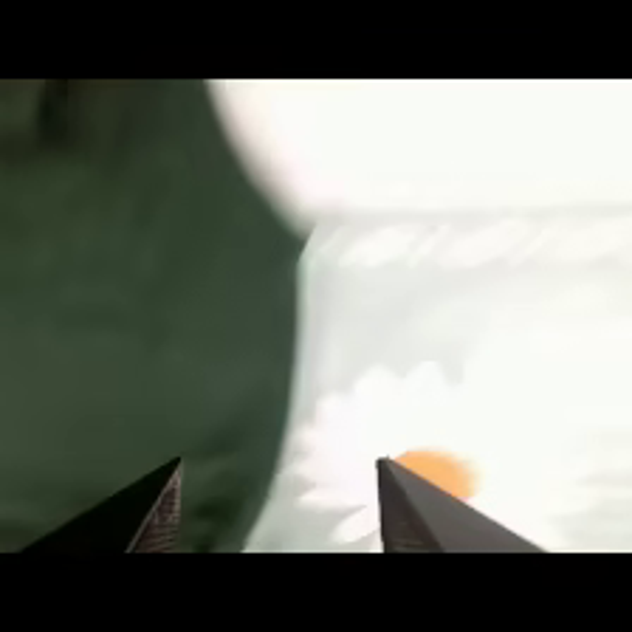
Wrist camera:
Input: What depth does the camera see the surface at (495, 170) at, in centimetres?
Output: Around 21.6 cm.
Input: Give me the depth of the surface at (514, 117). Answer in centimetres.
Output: Around 20.5 cm.
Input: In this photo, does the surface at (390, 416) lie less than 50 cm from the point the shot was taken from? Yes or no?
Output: Yes.
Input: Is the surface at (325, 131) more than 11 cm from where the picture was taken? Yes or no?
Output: Yes.
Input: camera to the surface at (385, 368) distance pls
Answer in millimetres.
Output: Around 270 mm.
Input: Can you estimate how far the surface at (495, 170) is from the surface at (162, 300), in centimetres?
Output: Around 13.6 cm.
